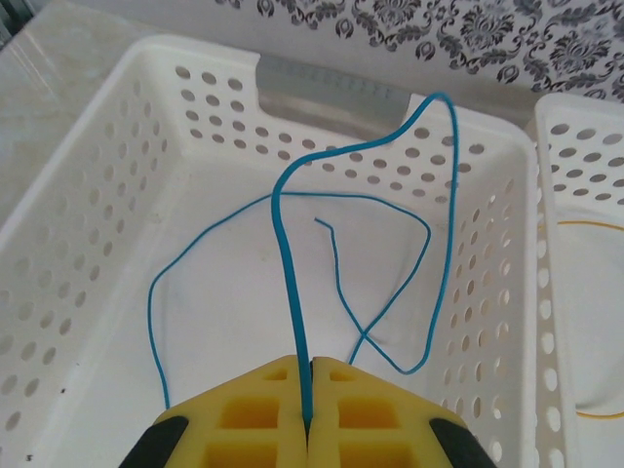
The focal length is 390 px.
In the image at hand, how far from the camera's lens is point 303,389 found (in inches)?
2.85

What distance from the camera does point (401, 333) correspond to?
0.221 meters

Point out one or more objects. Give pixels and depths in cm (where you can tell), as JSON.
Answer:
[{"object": "white basket", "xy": [118, 146], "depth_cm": 20.0}, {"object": "blue cable", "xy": [285, 264]}]

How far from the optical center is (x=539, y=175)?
180 mm

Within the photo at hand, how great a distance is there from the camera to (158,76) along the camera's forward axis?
20.9 cm

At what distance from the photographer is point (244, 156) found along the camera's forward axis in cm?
25.3

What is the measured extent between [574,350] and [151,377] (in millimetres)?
243

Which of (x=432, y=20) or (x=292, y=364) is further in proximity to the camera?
(x=432, y=20)

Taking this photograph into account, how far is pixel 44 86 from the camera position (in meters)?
0.286

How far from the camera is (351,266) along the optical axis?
9.30 inches

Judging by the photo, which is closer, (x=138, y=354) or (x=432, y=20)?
(x=138, y=354)

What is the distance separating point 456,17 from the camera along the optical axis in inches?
9.57

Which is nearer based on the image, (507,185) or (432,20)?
(507,185)

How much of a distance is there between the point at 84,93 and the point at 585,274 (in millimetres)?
374

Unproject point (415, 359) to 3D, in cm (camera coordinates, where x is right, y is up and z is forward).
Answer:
(6.2, -6.9, 21.5)

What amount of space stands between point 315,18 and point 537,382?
26.1 centimetres

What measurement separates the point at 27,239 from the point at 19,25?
0.977 ft

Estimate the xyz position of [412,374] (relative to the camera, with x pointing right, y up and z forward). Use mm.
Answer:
(59, -76, 211)
